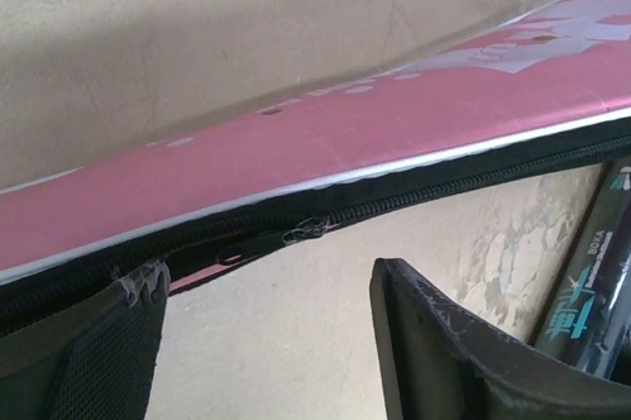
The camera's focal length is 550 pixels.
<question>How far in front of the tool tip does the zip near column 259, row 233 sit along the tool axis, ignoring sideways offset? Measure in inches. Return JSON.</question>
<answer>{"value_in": 0.6}</answer>
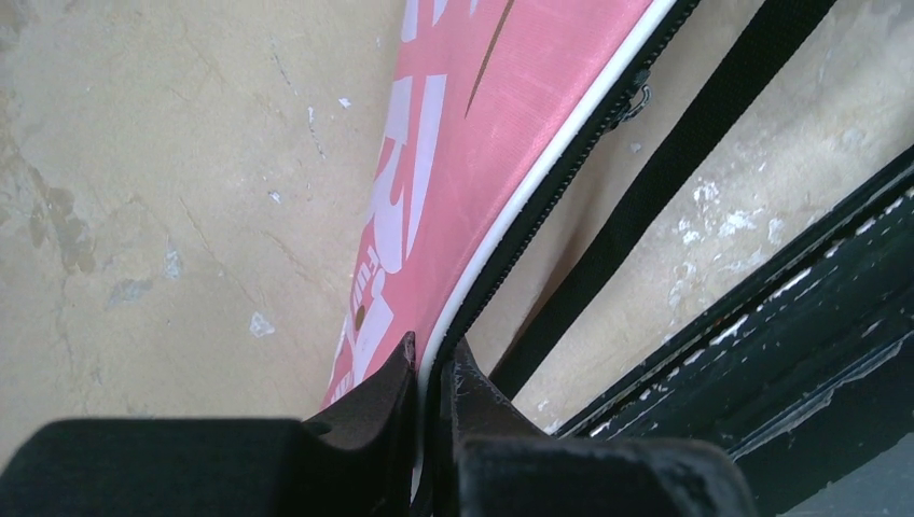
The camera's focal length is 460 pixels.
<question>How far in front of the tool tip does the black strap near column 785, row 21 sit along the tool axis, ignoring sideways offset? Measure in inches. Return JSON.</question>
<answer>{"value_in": 6.4}</answer>
